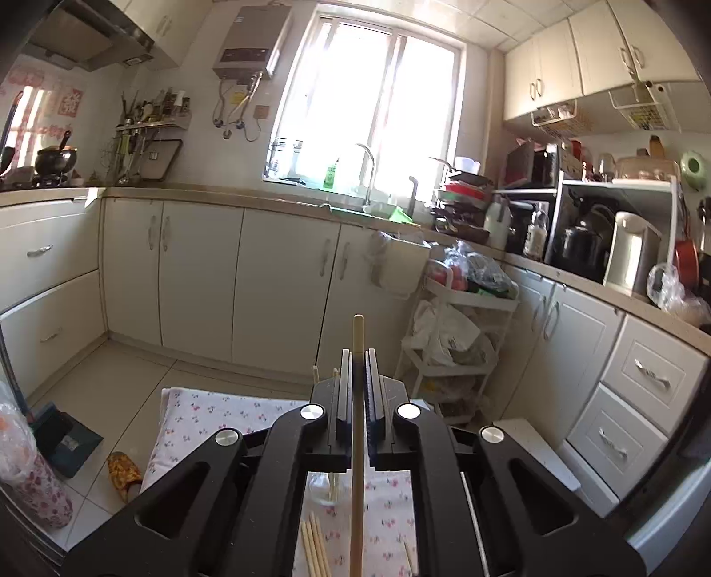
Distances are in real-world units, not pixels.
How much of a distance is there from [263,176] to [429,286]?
1.084m

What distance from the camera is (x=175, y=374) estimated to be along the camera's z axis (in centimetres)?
99.1

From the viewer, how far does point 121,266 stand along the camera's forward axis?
0.901m

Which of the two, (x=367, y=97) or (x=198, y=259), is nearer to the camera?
(x=198, y=259)

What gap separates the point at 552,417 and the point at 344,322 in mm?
891

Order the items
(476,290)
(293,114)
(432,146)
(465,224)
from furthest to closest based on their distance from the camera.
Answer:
(432,146) → (293,114) → (465,224) → (476,290)

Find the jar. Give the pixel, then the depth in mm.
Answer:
[327, 487], 293 mm

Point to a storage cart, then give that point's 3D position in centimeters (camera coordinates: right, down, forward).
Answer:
[457, 337], at (36.0, 17.0, 89.0)

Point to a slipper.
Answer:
(124, 473)

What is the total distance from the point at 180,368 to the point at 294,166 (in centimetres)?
125.9

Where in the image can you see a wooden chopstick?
(357, 337)

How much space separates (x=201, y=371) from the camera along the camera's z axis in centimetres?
107.5

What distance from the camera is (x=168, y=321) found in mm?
1009

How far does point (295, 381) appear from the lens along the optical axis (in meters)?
1.172

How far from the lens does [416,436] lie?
6.9 centimetres

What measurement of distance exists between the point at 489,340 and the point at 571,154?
112.3 centimetres

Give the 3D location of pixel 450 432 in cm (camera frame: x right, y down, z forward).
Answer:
(2.9, 4.3, 7.0)

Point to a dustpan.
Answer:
(61, 439)

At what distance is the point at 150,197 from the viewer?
33.42 inches

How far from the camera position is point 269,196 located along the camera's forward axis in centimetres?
138.8

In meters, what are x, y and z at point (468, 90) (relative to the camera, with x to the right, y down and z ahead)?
(0.772, -1.340, 1.367)

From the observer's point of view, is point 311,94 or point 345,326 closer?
point 345,326
